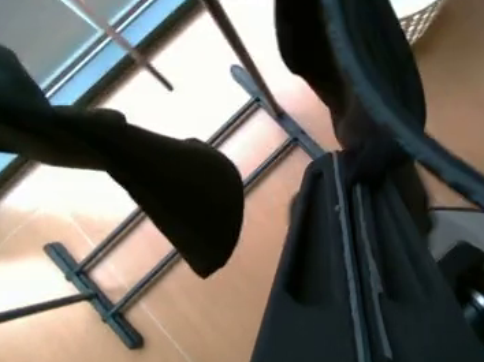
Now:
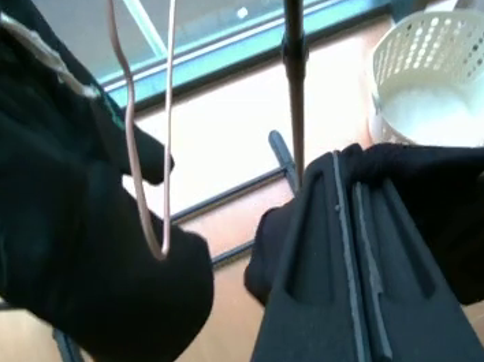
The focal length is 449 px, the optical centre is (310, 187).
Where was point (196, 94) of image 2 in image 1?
[147, 56]
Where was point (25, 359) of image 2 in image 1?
[87, 348]
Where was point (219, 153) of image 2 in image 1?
[189, 105]
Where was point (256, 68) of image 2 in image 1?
[195, 10]
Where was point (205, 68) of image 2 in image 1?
[145, 27]
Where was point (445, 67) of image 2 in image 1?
out of view
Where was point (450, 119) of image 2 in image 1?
out of view
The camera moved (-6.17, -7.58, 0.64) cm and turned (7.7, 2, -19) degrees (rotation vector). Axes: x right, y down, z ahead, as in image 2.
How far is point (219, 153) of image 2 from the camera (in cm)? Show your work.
Match in image 1: (189, 105)
Lens distortion: small
Without the rotation = (189, 105) rotated by (-7.7, -2, 19) degrees = (198, 128)
Parallax in y = 128 - 153 = -25 px
Pixels from centre = 128 - 187 = -59 px
Depth = (focal length * move down - pixels from centre * move ahead) / parallax = (449 * (-7.58) - (-59) * 0.64) / (-25) = (-3403.42 - (-37.76)) / (-25) = -3365.66 / (-25) = 134.6 cm
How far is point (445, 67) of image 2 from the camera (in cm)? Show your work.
Match in image 1: out of view, so can't triangulate
Estimated depth ~ 130.7 cm
